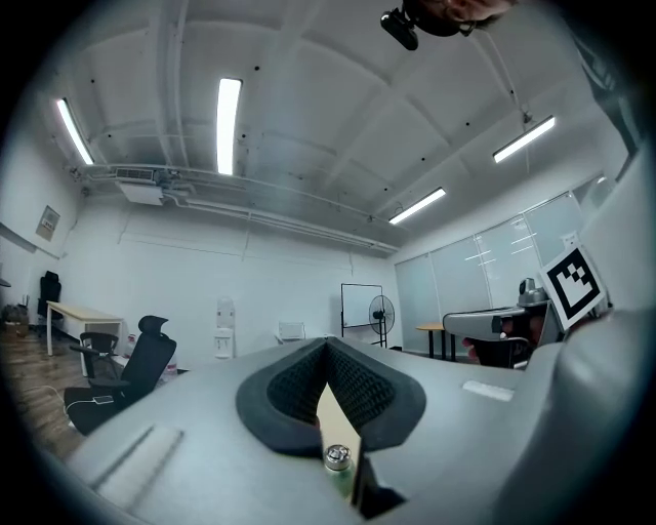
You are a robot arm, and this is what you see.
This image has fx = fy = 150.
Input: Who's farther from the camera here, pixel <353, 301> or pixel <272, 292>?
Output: pixel <353, 301>
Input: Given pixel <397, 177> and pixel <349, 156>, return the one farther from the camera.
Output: pixel <397, 177>
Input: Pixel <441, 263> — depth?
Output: around 2.99 m
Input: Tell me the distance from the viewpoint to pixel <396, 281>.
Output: around 4.04 m
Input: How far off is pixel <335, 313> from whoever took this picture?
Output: around 3.10 m
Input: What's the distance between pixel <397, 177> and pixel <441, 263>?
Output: around 2.10 m
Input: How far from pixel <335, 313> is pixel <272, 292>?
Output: around 1.35 m
